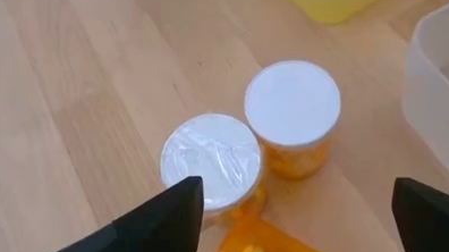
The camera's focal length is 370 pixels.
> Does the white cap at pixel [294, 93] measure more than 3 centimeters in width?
Yep.
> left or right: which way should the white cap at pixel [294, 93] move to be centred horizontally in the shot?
Left.
